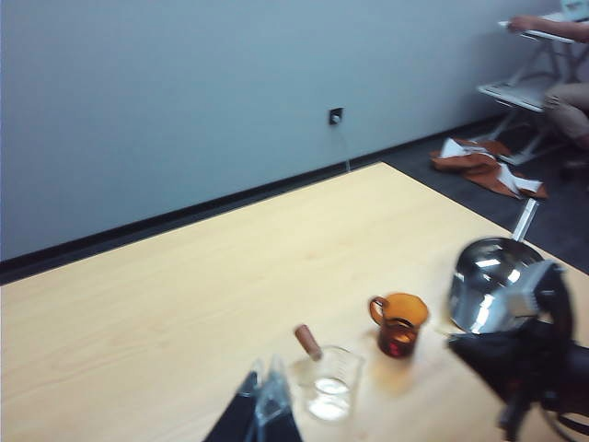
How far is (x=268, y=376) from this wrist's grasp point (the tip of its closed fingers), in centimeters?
42.9

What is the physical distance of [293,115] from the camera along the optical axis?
86.21 inches

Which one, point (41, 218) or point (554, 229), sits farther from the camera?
point (554, 229)

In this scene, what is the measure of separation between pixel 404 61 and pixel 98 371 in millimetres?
2398

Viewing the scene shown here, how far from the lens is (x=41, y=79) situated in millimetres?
1455

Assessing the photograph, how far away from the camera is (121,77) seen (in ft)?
5.274

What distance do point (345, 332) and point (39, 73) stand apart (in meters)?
1.464

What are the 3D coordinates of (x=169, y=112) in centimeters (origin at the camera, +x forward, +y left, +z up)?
(179.2, 56.7, 46.8)

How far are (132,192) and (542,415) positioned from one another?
1.793m

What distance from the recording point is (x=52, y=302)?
0.585m

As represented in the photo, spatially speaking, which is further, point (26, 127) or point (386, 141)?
point (386, 141)

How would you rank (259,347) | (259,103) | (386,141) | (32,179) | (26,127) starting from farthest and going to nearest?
(386,141) > (259,103) > (32,179) > (26,127) > (259,347)

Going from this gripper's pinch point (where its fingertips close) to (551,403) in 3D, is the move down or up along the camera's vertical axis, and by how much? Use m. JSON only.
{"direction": "down", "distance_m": 0.119}

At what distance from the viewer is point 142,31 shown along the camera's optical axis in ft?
5.135

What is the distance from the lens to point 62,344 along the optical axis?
0.527 meters

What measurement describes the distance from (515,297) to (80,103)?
1.649 meters

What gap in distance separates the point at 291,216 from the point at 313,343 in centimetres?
33.2

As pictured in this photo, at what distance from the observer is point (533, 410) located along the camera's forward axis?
468 mm

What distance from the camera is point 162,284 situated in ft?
2.031

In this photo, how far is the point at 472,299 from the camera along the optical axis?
58.5 centimetres

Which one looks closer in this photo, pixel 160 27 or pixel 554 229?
pixel 160 27

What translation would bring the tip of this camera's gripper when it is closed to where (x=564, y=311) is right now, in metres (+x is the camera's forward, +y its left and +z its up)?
(0.268, -0.236, -0.039)

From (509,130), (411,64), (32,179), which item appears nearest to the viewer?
(32,179)

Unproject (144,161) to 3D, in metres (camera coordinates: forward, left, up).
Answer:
(1.841, 0.696, 0.266)

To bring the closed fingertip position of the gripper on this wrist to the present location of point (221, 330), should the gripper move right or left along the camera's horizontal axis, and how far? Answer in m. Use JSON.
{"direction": "left", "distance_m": 0.098}

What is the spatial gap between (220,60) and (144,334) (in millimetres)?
1522

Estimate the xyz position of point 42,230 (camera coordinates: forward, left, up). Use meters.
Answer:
(1.745, 1.078, -0.035)
